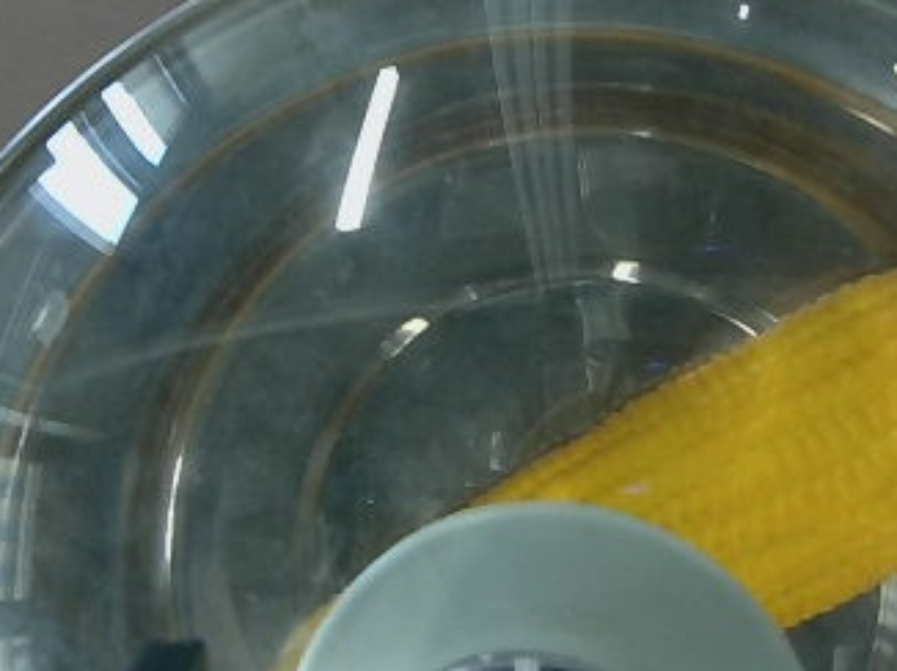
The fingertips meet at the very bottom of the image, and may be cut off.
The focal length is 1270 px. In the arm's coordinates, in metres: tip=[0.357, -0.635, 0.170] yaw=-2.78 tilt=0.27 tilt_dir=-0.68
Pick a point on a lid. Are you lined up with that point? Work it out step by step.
Lid: at (612, 127)
Where the gripper would land: (589, 658)
Gap right in the image ~ 0.001 m
Gap up in the image ~ 0.083 m
Image right, in the arm's axes = (cos(yaw), sin(yaw)) = (cos(-2.78), sin(-2.78)) = (-0.935, -0.354)
Image up, in the arm's axes = (-sin(yaw), cos(yaw)) = (0.354, -0.935)
Move = gap right * image right + gap up * image up = 0.001 * (-0.935, -0.354) + 0.083 * (0.354, -0.935) = (0.028, -0.078) m
Target = tip + move = (0.357, -0.635) + (0.028, -0.078) = (0.385, -0.713) m
Length of the move = sqrt(0.028**2 + (-0.078)**2) = 0.083 m
Lined up (within 0.02 m)? 0.083 >= 0.02, so no
